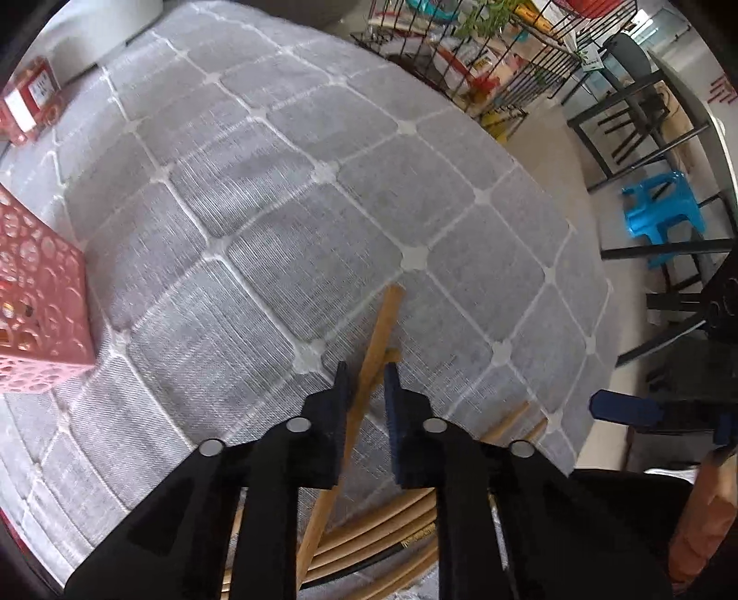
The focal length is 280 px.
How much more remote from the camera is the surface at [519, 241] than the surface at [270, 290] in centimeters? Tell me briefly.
Looks like 4.2cm.
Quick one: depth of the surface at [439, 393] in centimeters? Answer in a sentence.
It's 12.9cm away.
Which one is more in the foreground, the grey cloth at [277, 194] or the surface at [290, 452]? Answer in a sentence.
It looks like the surface at [290, 452] is nearer.
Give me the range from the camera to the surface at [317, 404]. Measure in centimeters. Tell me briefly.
9.1cm, roughly.
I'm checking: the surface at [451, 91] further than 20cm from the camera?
yep
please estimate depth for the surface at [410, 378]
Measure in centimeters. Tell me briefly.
12.8cm or so.
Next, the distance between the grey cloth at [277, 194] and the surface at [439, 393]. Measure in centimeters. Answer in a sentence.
It comes to 12.7cm.
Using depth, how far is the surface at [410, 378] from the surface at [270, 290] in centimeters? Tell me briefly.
Roughly 7.6cm.
